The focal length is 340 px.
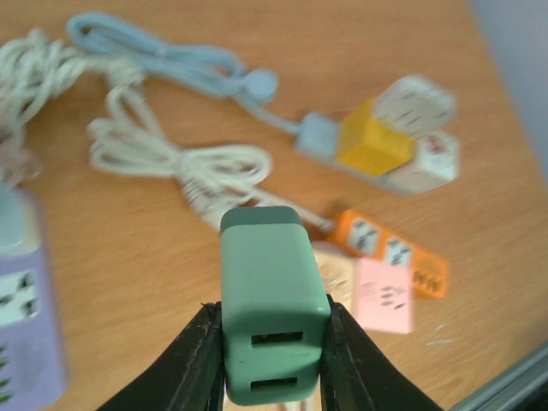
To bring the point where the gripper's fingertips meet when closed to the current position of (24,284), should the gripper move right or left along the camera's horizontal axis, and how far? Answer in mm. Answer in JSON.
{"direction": "left", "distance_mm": 181}

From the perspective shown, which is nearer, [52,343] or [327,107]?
[52,343]

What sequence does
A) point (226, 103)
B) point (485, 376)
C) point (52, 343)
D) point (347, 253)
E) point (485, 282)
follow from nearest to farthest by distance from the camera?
point (52, 343), point (347, 253), point (226, 103), point (485, 376), point (485, 282)

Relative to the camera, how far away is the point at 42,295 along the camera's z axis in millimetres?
245

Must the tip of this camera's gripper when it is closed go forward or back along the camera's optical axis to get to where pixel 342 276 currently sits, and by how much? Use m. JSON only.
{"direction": "forward", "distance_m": 0.184}

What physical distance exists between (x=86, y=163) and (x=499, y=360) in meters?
0.549

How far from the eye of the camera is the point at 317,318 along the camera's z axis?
0.248 ft

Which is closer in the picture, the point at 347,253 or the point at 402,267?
the point at 402,267

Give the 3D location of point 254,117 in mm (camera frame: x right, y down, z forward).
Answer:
(-19, -100, 394)

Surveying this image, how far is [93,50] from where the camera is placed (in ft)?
1.044

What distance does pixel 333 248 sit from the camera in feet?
1.149

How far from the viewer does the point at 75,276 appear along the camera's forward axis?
28.3cm

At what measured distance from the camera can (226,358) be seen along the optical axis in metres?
0.061

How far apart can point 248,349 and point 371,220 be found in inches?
14.87

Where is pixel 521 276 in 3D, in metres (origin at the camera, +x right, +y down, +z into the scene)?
(0.379, 0.110, 0.501)

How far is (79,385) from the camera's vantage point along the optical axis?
26.3cm

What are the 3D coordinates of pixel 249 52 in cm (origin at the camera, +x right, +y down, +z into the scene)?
(-2.7, -18.8, 41.7)

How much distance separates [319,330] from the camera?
7.7 cm

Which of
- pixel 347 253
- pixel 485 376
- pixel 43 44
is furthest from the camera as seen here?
pixel 485 376

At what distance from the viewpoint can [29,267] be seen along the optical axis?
24.6 centimetres

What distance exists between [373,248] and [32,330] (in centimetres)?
31.7

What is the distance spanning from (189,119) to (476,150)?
1.502 ft

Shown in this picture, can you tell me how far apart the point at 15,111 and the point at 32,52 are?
5.2 centimetres

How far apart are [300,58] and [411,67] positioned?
206 mm

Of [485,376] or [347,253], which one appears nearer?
[347,253]

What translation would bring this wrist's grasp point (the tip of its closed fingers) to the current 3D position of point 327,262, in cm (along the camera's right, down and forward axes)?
(4.6, 1.5, 18.1)

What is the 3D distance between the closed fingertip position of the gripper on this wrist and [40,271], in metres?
0.232
